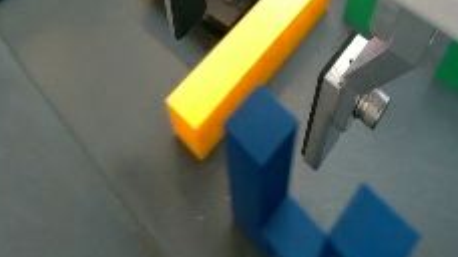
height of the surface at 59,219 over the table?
Measured up from the table, the surface at 59,219 is at 4.7 cm.
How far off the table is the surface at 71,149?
The surface at 71,149 is 1.7 cm above the table.
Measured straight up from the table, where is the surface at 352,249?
Relative to the table, the height of the surface at 352,249 is 10.1 cm.
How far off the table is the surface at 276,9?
Measured up from the table, the surface at 276,9 is at 3.6 cm.
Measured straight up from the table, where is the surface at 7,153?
Relative to the table, the height of the surface at 7,153 is 5.2 cm.
